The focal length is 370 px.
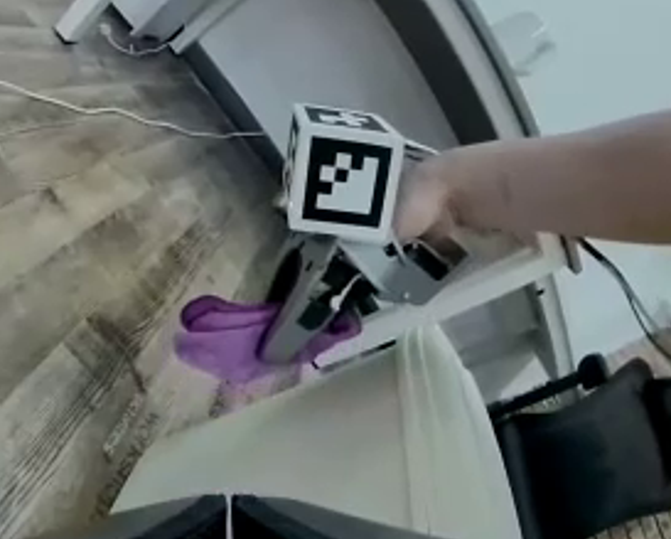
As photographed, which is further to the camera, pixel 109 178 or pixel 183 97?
pixel 183 97

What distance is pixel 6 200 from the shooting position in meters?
0.38

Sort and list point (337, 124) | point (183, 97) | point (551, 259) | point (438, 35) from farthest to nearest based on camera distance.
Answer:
point (183, 97) → point (551, 259) → point (438, 35) → point (337, 124)

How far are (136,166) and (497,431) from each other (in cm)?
103.7

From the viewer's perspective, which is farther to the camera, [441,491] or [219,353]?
[219,353]

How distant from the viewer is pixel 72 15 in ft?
2.14

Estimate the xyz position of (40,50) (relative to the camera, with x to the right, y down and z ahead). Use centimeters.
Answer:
(-58.6, -50.2, 58.6)

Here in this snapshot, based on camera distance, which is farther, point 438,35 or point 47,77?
point 438,35

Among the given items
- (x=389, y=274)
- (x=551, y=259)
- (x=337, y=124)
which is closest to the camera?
(x=337, y=124)

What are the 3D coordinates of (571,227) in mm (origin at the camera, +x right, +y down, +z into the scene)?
(164, -31, 254)

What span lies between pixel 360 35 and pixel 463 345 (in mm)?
1495

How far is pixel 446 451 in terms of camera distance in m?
0.21

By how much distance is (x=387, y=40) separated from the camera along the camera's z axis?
4.437 ft

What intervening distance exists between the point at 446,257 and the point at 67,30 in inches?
37.90

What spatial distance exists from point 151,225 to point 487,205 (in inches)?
24.13

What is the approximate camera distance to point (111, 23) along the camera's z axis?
37.42 inches

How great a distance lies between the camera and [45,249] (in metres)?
0.41

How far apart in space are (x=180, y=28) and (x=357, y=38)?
677 millimetres

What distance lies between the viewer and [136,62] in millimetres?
973

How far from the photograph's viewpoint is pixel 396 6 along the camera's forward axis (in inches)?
40.36

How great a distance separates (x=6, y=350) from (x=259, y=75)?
1.42m

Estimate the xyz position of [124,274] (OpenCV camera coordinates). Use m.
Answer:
(-0.339, 0.001, 0.540)

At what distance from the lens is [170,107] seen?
1036mm
